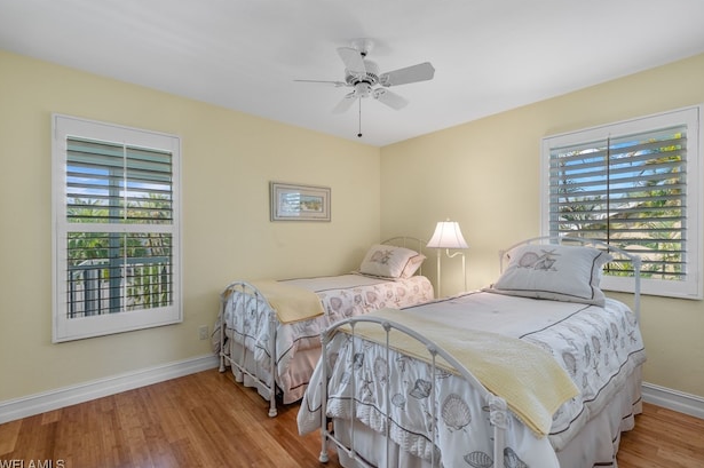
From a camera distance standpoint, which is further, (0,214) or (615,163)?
(615,163)

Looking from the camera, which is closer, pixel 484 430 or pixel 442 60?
pixel 484 430

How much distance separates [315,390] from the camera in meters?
1.75

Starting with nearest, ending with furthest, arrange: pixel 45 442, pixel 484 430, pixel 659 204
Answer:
pixel 484 430 → pixel 45 442 → pixel 659 204

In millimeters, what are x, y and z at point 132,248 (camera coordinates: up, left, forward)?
(-121, 1778, 2628)

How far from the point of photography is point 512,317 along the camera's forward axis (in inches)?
71.3

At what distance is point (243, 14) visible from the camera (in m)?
1.82

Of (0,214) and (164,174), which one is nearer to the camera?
(0,214)

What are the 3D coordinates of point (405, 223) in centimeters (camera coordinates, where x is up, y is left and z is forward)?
(13, -69, 418)

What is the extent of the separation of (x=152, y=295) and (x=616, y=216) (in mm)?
3793

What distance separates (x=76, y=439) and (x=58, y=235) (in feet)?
4.48

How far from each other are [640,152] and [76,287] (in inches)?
170

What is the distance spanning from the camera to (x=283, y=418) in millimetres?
2197

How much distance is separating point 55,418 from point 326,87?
3.11 meters

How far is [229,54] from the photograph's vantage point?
222 cm

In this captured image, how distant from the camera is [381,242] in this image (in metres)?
4.48

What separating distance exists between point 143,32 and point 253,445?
101 inches

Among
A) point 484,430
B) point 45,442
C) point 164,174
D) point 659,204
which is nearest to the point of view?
point 484,430

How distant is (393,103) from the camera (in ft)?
7.77

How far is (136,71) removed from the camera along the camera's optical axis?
8.06 ft

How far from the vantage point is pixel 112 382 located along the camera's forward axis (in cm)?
253

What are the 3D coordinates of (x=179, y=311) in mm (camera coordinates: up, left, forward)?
(-684, 1517, 2847)

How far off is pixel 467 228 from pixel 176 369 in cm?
312
